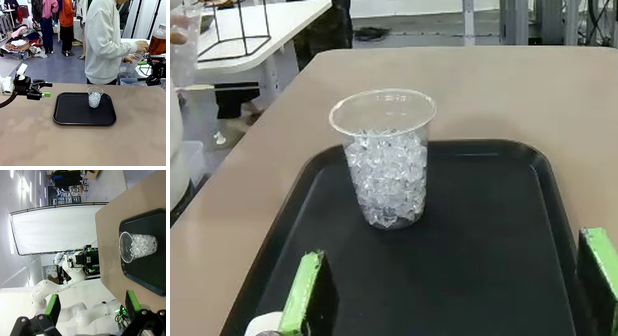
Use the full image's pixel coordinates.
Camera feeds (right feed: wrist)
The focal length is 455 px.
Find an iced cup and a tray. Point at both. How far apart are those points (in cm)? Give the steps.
Iced cup: at (381, 170), depth ≈ 37.7 cm
Tray: at (473, 287), depth ≈ 34.3 cm
Difference across the image ≈ 11.7 cm
Depth difference = 37.7 − 34.3 = 3.4 cm
Total distance = √(difference across the image² + depth difference²) = √(11.7² + 3.4²) = 12.2 cm
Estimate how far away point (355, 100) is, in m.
0.404
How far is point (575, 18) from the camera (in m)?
2.462
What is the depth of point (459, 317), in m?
0.316
